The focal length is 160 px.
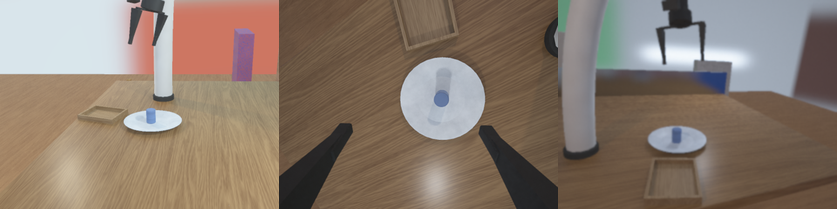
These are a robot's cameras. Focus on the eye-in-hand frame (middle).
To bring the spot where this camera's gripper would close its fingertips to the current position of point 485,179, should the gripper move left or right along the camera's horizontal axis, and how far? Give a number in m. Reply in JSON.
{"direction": "right", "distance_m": 0.177}

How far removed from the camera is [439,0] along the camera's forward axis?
0.354 meters

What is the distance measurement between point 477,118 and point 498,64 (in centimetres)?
12.9

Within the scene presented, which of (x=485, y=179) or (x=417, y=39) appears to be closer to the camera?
(x=417, y=39)

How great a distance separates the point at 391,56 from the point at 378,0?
127 millimetres

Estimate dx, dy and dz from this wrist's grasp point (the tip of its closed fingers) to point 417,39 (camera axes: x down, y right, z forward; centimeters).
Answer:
(-17.1, 0.0, 24.1)

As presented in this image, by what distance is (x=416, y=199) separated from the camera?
0.472m

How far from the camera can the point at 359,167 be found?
19.02 inches

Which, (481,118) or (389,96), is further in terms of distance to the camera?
(389,96)

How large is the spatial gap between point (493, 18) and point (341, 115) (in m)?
0.445

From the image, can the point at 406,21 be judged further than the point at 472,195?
No

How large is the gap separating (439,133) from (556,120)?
0.863 ft

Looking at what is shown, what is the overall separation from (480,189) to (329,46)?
1.792 feet

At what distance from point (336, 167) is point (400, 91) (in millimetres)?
318

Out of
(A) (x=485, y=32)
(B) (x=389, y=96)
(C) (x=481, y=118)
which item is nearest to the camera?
(A) (x=485, y=32)

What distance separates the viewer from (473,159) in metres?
0.418

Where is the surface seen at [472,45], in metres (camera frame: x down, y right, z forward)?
(-0.133, 0.120, 0.363)

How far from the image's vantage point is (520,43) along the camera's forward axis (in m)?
0.347

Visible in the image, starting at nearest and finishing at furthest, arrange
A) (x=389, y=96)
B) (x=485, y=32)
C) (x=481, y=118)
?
(x=485, y=32) → (x=481, y=118) → (x=389, y=96)

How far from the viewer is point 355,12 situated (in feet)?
1.288

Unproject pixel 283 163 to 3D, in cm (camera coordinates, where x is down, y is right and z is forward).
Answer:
(62.4, -143.0, 171.9)

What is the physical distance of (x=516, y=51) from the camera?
351 mm

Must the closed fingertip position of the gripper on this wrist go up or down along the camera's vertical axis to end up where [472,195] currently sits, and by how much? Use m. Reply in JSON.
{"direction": "down", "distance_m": 0.223}

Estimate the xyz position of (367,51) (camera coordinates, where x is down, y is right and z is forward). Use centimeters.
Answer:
(-13.3, -12.8, 40.7)

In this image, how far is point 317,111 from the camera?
468 millimetres

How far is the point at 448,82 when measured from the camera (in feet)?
1.264

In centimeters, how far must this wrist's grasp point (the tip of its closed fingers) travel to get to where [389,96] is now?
29.6
